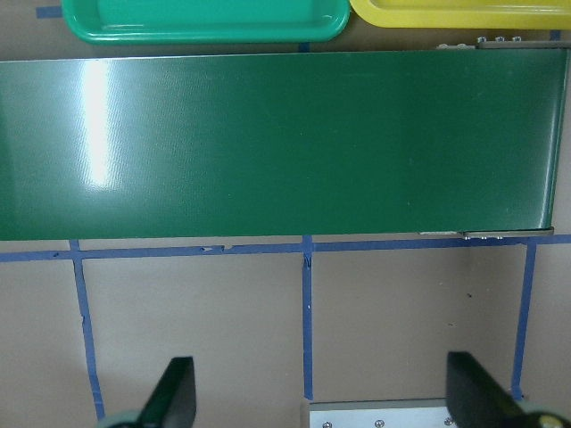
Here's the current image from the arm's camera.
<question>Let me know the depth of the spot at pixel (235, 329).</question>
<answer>Depth: 45.8 centimetres.</answer>
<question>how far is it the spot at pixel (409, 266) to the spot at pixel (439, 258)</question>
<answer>Straight line: 3.3 centimetres.</answer>
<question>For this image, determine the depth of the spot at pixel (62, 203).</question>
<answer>Approximately 35.8 centimetres.</answer>
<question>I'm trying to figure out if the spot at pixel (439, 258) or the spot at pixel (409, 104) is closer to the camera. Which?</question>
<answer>The spot at pixel (409, 104), it seems.</answer>
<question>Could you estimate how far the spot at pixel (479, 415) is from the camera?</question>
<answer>That's 12.0 centimetres.</answer>
